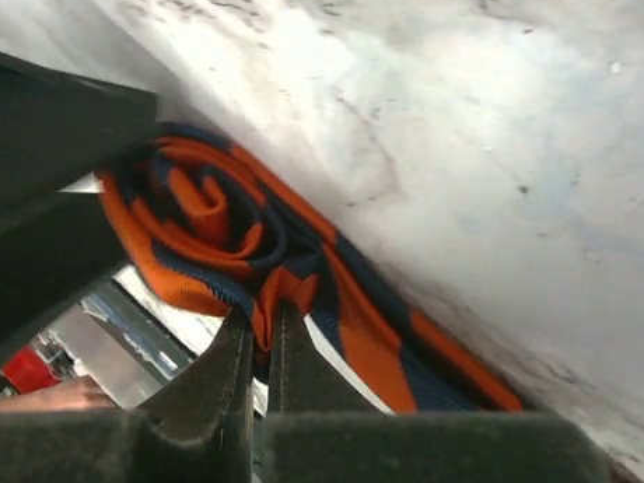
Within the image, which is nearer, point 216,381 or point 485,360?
point 216,381

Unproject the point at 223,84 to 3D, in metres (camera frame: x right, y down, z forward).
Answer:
(-0.023, -0.036, 0.127)

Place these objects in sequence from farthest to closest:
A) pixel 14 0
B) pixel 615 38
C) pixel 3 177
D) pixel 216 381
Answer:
pixel 14 0, pixel 3 177, pixel 216 381, pixel 615 38

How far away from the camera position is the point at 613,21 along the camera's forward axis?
0.067 m

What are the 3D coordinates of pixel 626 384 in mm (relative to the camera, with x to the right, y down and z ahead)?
(57, 27, 106)

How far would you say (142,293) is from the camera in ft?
0.990

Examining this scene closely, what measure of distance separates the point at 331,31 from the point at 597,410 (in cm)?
9.4

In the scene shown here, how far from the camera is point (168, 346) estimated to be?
357 millimetres

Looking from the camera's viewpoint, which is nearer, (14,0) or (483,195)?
(483,195)

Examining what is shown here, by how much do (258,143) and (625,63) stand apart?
82 millimetres

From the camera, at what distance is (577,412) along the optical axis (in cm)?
12.1

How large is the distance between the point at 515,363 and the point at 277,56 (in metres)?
0.084

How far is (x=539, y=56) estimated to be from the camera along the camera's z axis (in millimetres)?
76

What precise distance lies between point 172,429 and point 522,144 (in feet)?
0.216

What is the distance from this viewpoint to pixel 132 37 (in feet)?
0.452

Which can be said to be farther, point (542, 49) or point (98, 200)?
point (98, 200)

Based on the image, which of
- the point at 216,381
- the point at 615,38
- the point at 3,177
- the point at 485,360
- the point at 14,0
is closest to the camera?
the point at 615,38

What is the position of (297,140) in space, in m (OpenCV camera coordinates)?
(-0.006, -0.022, 0.122)

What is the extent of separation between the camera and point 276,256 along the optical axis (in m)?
0.133

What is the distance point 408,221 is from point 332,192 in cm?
2.0

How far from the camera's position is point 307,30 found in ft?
0.325

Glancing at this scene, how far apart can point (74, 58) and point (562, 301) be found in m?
0.153

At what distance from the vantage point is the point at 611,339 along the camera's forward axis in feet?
0.332
